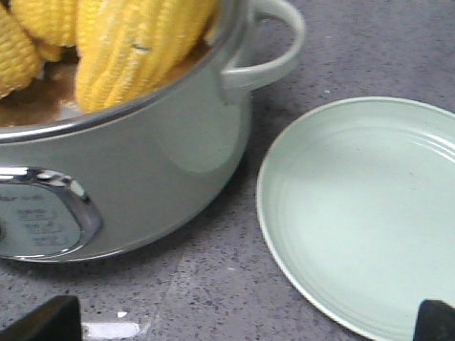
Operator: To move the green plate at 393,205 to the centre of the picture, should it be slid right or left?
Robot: left
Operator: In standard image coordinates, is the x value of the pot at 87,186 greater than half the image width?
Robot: no
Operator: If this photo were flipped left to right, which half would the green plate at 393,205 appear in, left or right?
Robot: left
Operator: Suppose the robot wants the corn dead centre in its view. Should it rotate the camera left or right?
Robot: left
